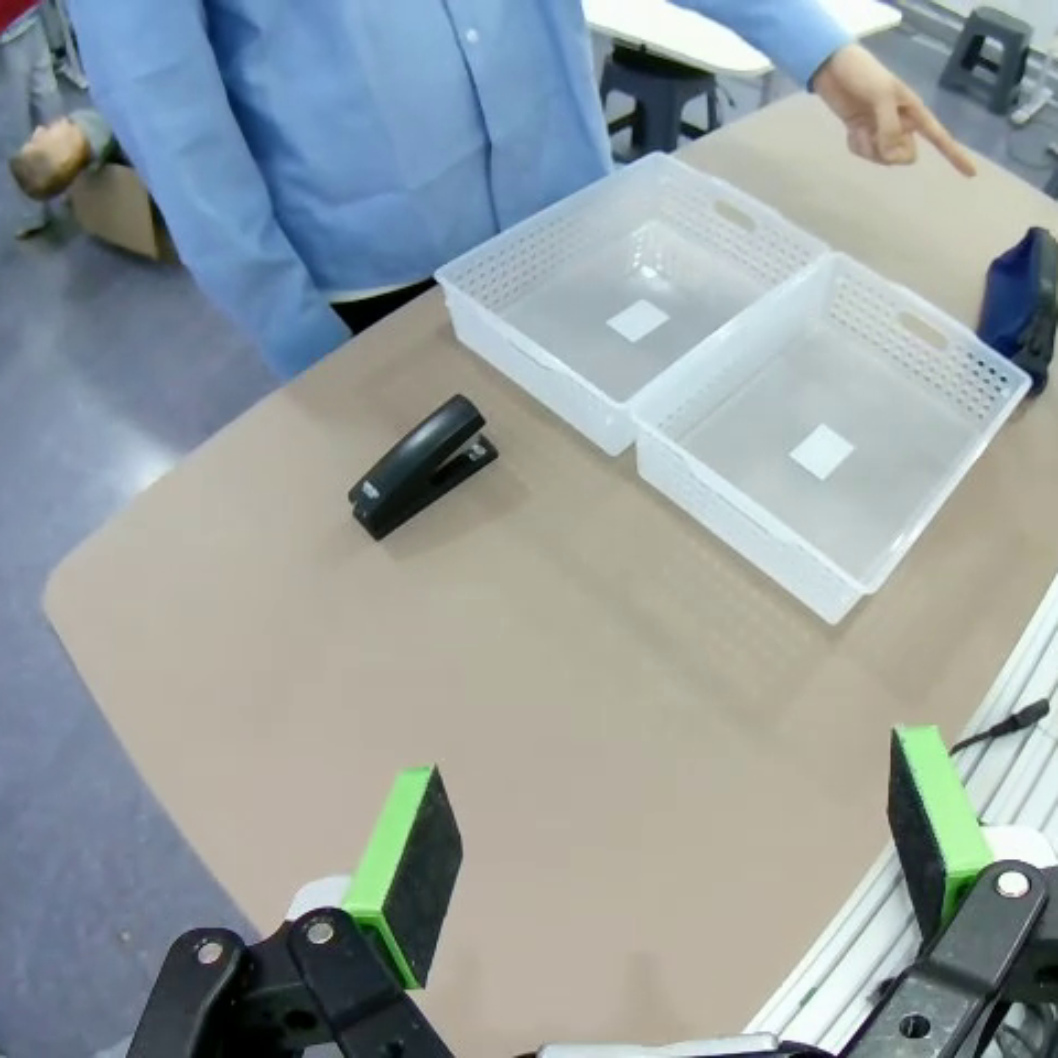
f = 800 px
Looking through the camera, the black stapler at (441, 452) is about 56.8 centimetres away.
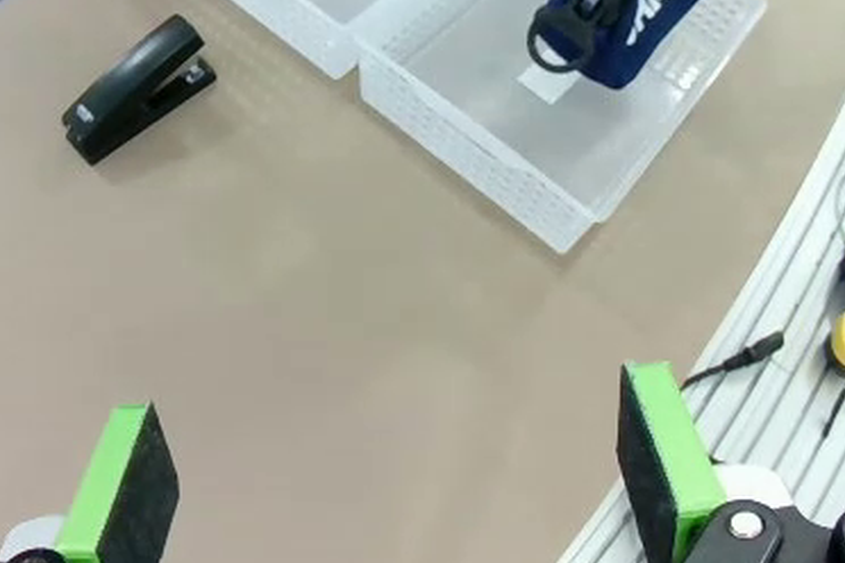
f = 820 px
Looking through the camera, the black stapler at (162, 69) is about 56.5 centimetres away.
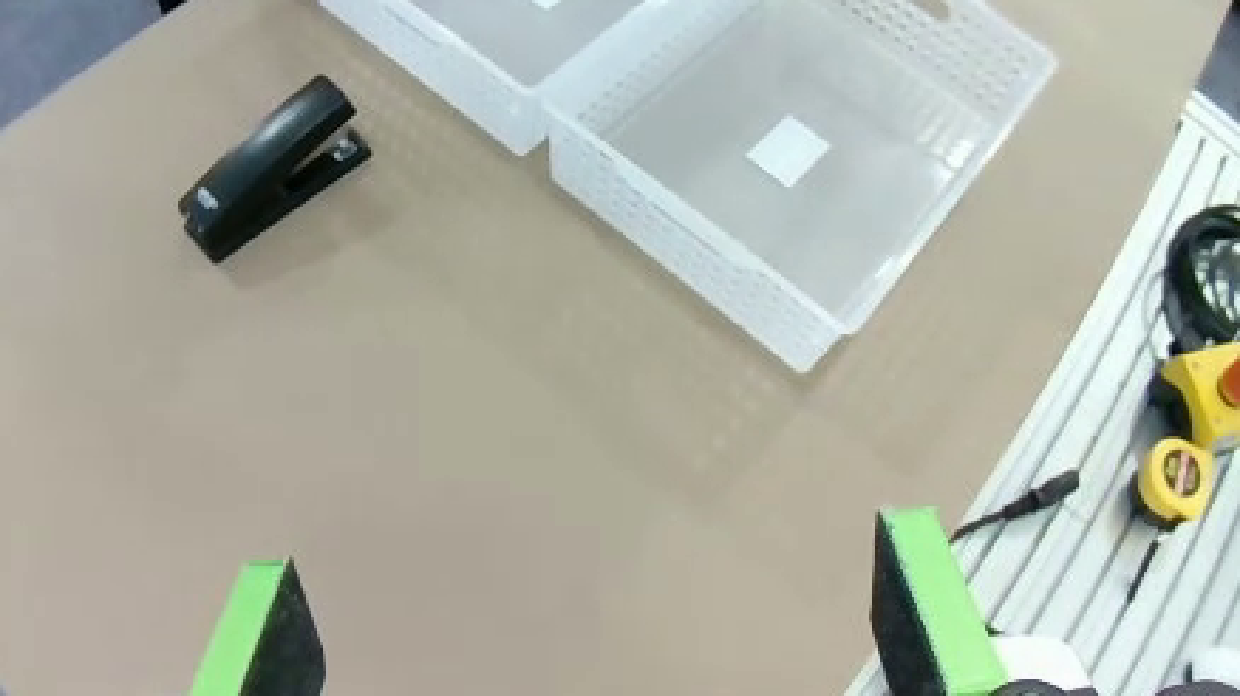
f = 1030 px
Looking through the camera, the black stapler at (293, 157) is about 56.5 centimetres away.
